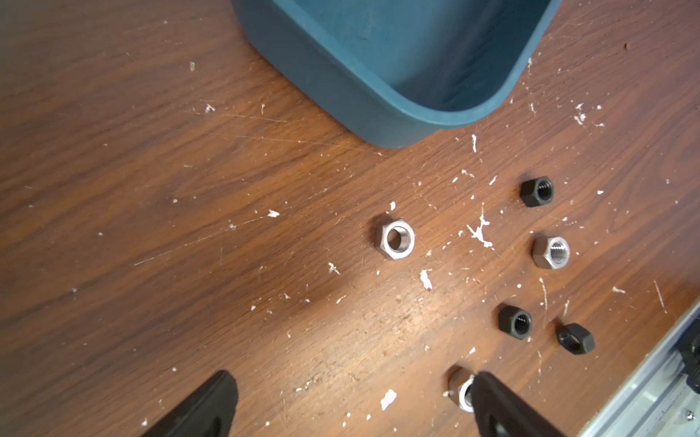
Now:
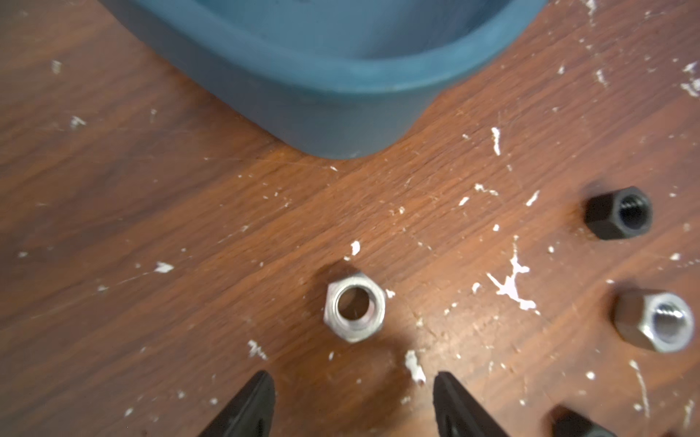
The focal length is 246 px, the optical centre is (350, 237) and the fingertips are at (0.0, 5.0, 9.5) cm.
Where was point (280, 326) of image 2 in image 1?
[347, 253]
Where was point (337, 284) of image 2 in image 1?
[386, 226]
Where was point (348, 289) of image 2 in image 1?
[392, 229]
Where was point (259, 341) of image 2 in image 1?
[335, 263]
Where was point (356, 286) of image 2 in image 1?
[397, 227]
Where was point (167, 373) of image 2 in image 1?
[278, 282]
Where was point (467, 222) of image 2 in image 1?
[457, 193]
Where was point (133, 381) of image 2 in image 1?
[255, 287]
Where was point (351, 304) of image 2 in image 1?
[393, 239]
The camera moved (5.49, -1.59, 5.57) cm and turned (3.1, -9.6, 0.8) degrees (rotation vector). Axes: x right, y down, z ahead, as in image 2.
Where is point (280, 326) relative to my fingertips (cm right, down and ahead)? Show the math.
Match in image 1: (347, 253)
Lens distortion: small
Without the rotation = (347, 253) rotated by (-3.1, 9.6, -0.8) degrees = (389, 266)
Parallax in x = 389 - 280 = 109 px
Pixels from centre = 389 - 350 = 39 px
Depth = (focal length × move right - pixels from centre × move ahead) / parallax = (246 × 5.49 - 39 × 5.57) / 109 = (1350.54 - 217.23) / 109 = 1133.31 / 109 = 10.4 cm
Right of the camera ≈ -3.0 cm
Down from the camera ≈ 3.5 cm
Offset = (right, down, depth) - fingertips = (-3.0, 3.5, 10.4) - (0.0, 5.0, 9.5) = (-3.0, -1.5, 0.9) cm
Between the fingers? maybe
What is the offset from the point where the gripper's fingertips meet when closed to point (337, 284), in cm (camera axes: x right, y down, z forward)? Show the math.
Match in image 1: (386, 226)
Lens distortion: small
Without the rotation = (386, 226) rotated by (-3.1, 9.6, -0.8) degrees = (429, 238)
Parallax in x = 429 - 337 = 92 px
Pixels from centre = 429 - 350 = 79 px
Depth = (focal length × move right - pixels from centre × move ahead) / parallax = (246 × 5.49 - 79 × 5.57) / 92 = (1350.54 - 440.03) / 92 = 910.51 / 92 = 9.9 cm
Right of the camera = (x - centre x) × depth / focal length = (337 - 350) × 9.9 / 246 = -0.5 cm
Down from the camera = (y - centre y) × depth / focal length = (284 - 237) × 9.9 / 246 = 1.9 cm
Offset = (right, down, depth) - fingertips = (-0.5, 1.9, 9.9) - (0.0, 5.0, 9.5) = (-0.5, -3.1, 0.4) cm
Between the fingers? no
